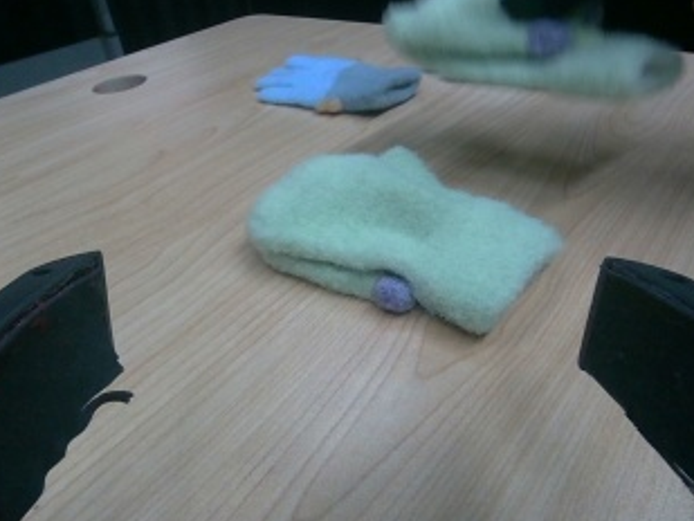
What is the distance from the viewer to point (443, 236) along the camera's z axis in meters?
0.182

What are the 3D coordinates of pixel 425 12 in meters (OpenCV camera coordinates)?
(0.036, -0.115, 0.229)

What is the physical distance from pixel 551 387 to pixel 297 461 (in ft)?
0.265

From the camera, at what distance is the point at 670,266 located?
0.199 meters

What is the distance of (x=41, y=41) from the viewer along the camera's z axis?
56.10 inches

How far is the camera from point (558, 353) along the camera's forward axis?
166 millimetres

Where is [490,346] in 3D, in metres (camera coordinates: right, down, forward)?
(0.048, 0.029, 0.169)

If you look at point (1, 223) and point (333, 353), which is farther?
point (1, 223)

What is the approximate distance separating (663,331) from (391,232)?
0.383ft

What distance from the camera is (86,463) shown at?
0.137 metres

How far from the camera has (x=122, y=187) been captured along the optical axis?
0.271 metres

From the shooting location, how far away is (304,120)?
0.330m

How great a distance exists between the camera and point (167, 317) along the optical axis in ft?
0.608

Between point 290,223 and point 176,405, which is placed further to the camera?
point 290,223

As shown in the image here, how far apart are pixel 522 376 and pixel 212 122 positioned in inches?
10.67

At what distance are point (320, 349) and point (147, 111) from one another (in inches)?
11.35

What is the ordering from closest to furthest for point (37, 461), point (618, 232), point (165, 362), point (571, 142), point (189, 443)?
point (37, 461)
point (189, 443)
point (165, 362)
point (618, 232)
point (571, 142)

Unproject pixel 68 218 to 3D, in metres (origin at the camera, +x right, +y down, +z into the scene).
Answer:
(-0.149, -0.022, 0.248)

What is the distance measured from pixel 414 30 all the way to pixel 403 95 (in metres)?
0.104

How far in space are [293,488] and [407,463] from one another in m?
0.032

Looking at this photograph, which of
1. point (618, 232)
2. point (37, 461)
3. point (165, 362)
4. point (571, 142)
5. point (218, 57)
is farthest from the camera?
point (218, 57)

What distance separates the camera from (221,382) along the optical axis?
0.525 feet
